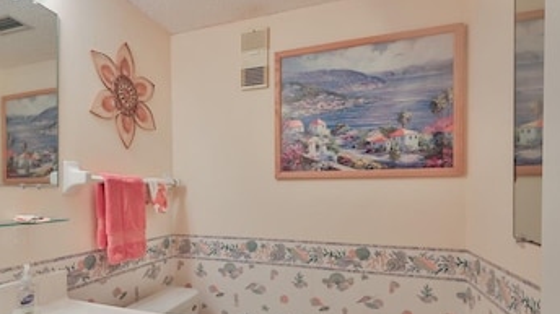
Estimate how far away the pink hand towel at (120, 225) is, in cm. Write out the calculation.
Endpoints: (119, 175), (119, 264)
Real span ≈ 34.0 cm
Span in the image = 264 - 175 = 89 px
Focal length ≈ 350 px
Distance = focal length · real span / span in the image = 350 · 34.0 / 89 = 133.7 cm
